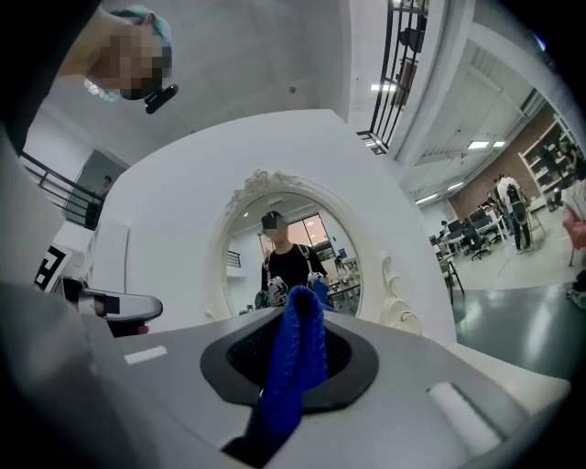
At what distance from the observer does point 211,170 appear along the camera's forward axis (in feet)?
2.107

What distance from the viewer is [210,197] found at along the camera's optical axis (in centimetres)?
57.7

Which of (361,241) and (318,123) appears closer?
(361,241)

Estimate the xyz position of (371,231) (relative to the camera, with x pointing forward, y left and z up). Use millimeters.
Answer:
(401, -248, 21)

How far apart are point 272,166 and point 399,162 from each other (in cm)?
286.2

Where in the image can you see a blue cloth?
[296,362]

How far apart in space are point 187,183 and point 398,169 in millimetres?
3238

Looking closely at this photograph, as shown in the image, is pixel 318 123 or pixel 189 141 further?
pixel 189 141

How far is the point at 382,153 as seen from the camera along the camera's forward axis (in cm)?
236.2

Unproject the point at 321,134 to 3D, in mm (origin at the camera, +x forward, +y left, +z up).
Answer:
(585, -146, 514)

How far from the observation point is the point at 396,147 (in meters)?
1.936

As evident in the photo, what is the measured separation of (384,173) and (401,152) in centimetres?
254.7

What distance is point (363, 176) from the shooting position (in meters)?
0.475

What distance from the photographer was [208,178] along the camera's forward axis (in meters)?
0.628

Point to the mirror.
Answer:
(294,243)

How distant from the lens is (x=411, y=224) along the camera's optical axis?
39.0 cm

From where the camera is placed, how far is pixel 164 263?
1.758 feet

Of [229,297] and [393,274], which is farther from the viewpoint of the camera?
[229,297]

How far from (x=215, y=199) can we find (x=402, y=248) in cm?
74.7
